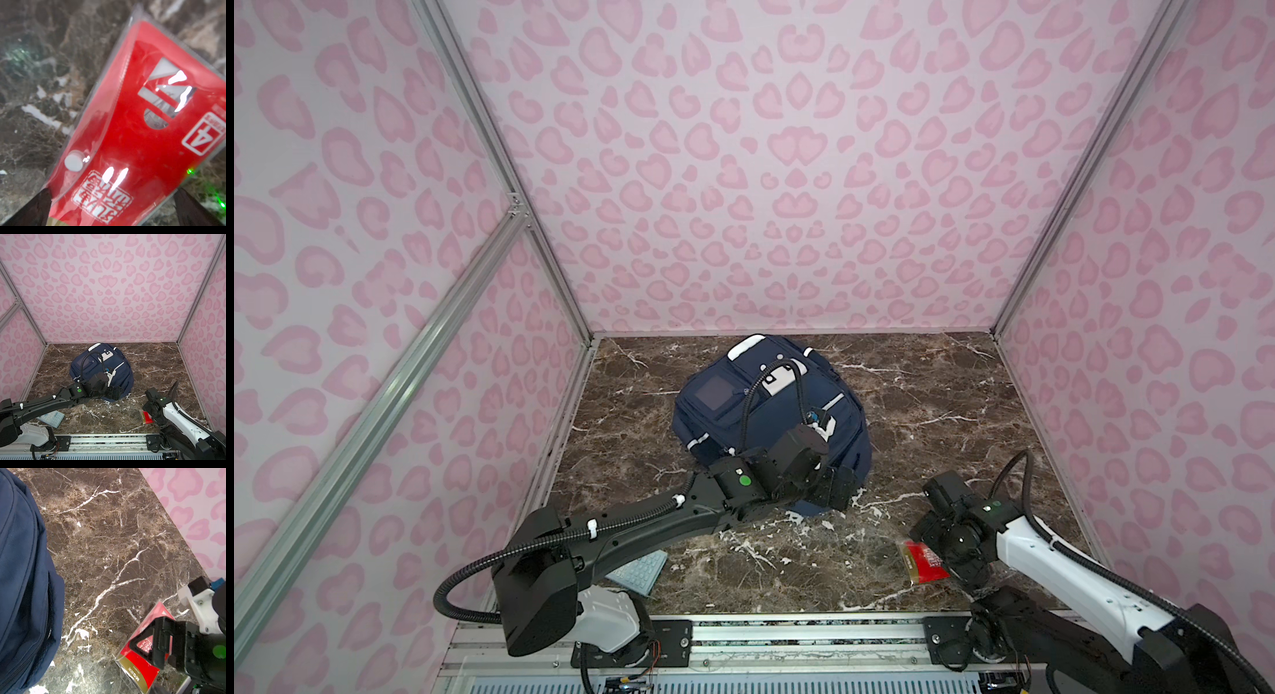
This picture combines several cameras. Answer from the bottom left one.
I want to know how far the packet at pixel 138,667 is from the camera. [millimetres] It's about 314mm away.
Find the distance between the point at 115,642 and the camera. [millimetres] The camera is 316mm from the point at 115,642.
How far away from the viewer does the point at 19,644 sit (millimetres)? It's roughly 163mm from the lens.
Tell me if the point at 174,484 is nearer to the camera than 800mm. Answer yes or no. yes
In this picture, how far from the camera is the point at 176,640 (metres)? Roughly 0.263m.
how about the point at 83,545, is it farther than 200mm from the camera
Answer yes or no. yes
